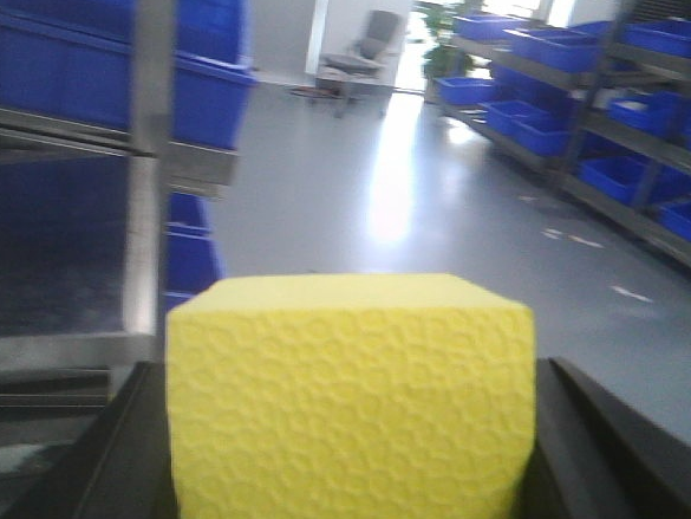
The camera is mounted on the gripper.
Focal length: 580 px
the point at 241,2 to the point at 666,393 dist (m)	1.662
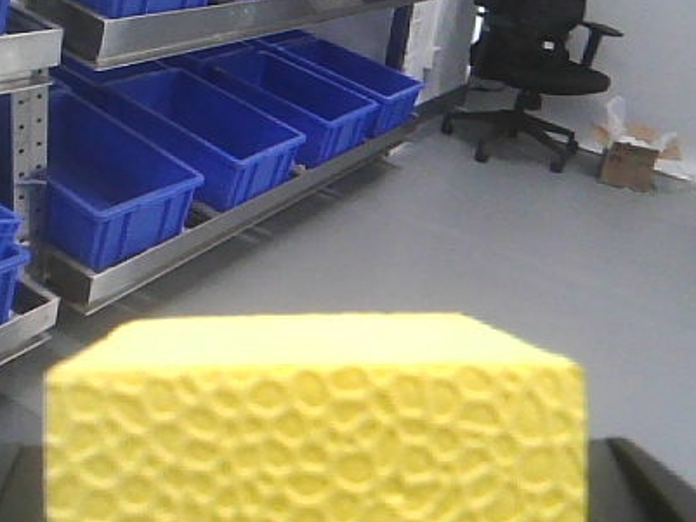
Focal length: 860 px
the point at 52,61 to the point at 464,311 dist (m)	1.356
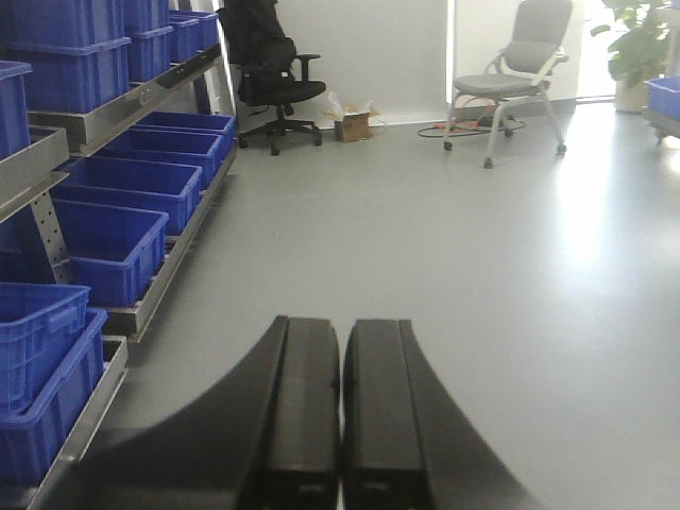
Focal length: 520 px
the point at 159,43 to the point at 29,24 dist (m)	0.710
